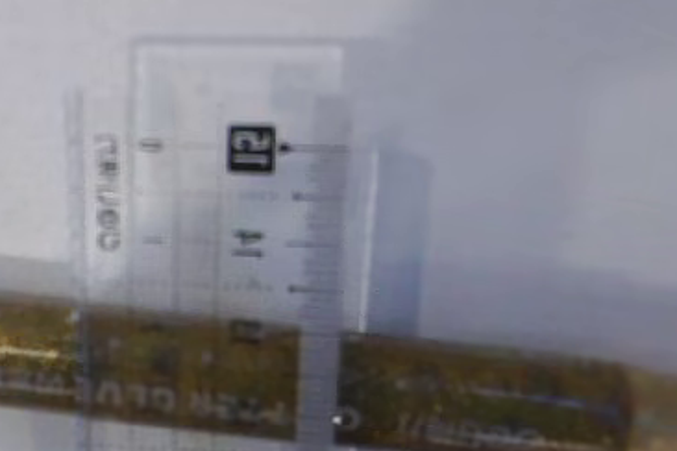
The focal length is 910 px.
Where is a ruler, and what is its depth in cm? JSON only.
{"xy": [211, 172], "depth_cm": 10.2}
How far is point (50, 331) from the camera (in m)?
0.103
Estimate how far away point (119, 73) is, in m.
0.105
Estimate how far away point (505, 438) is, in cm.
10.0
